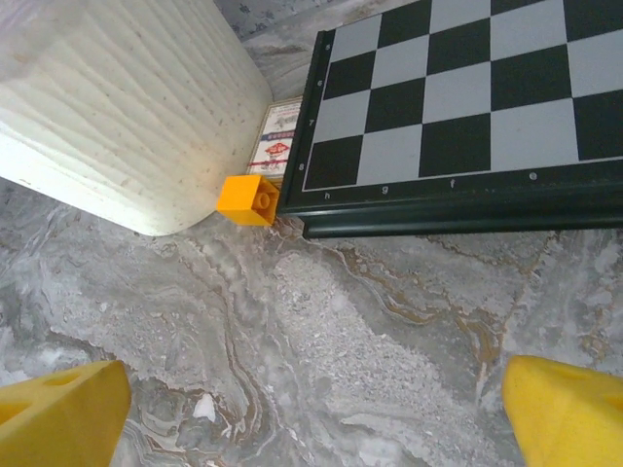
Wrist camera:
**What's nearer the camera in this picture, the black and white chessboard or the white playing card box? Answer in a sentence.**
For the black and white chessboard versus the white playing card box, closer to the camera is the black and white chessboard.

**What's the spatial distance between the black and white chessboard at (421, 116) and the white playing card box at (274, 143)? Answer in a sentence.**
As the crow flies, the black and white chessboard at (421, 116) to the white playing card box at (274, 143) is 0.138 meters.

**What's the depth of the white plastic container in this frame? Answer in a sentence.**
From the lens, the white plastic container is about 0.250 meters away.

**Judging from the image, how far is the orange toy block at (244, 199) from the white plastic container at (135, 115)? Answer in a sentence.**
Measured in 3D, the distance from the orange toy block at (244, 199) to the white plastic container at (135, 115) is 0.096 meters.

